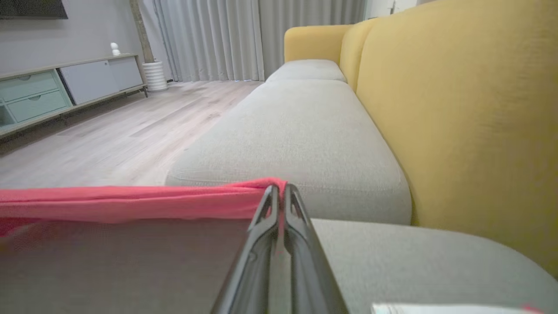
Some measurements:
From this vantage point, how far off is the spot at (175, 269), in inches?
about 8.9 inches
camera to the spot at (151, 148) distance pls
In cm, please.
about 137.0 centimeters
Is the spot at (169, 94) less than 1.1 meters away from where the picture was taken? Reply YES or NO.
NO
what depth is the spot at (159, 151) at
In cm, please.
about 133.1 centimeters
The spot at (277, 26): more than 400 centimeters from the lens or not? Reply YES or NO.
NO
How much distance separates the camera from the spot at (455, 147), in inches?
about 13.3 inches
